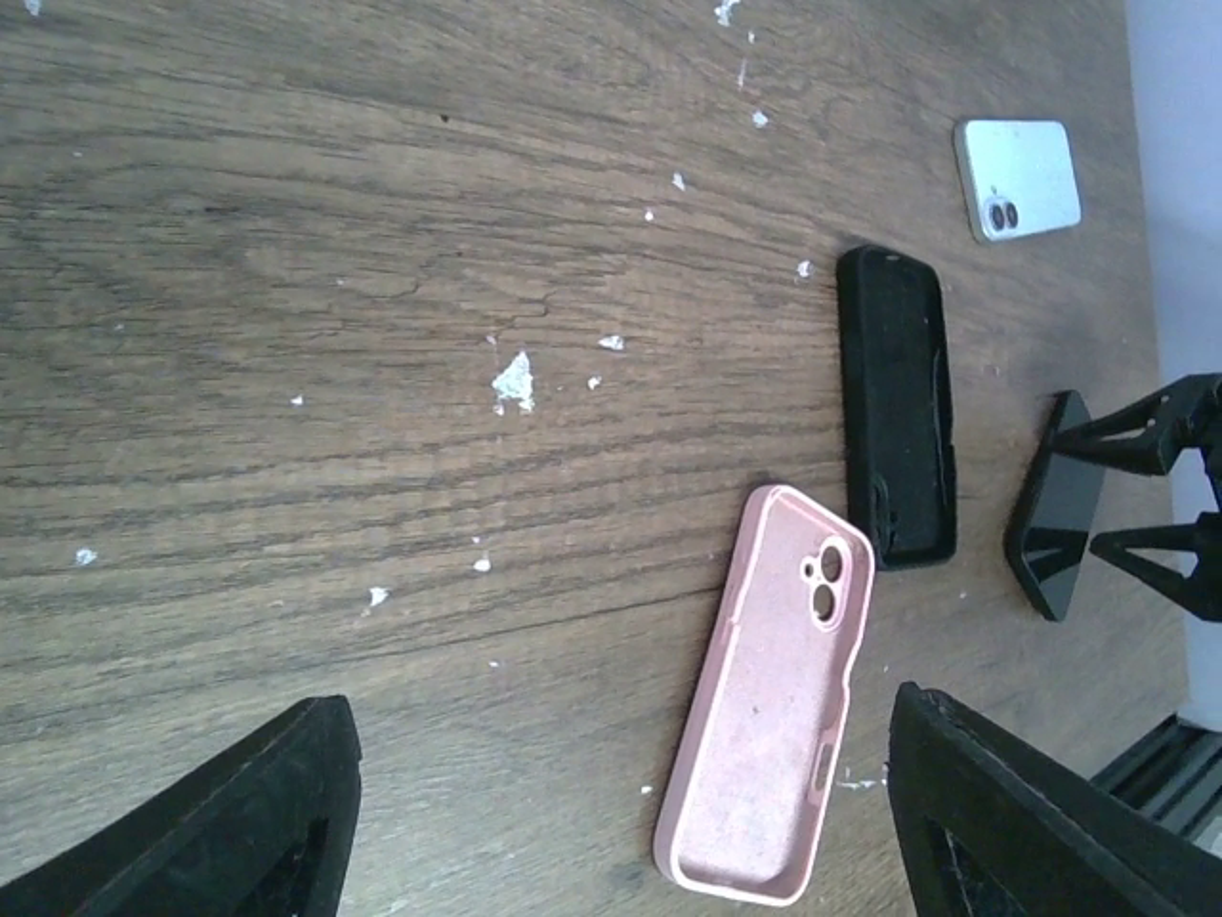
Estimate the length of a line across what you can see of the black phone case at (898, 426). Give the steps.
Physical size ≈ 15.4 cm
Edges: (890, 252), (905, 566)
Apparent size = √((905 - 890)² + (566 - 252)²) = 314 px
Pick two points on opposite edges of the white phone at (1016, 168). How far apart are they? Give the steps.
Physical size ≈ 7.0 cm
Edges: (1008, 121), (1029, 234)
Apparent size = √((1029 - 1008)² + (234 - 121)²) = 115 px
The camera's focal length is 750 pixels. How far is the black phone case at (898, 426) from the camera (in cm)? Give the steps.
Depth = focal length · physical size / apparent size = 750 · 15.4 / 314 = 36.8 cm
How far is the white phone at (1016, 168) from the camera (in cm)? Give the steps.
Depth = focal length · physical size / apparent size = 750 · 7.0 / 115 = 45.7 cm
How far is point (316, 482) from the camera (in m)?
0.20
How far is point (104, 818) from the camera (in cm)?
16.6
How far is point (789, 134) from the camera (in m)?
0.33
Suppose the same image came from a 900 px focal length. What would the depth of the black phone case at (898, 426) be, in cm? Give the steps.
Depth = focal length · physical size / apparent size = 900 · 15.4 / 314 = 44.1 cm
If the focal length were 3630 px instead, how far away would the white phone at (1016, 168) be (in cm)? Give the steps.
Depth = focal length · physical size / apparent size = 3630 · 7.0 / 115 = 221.0 cm
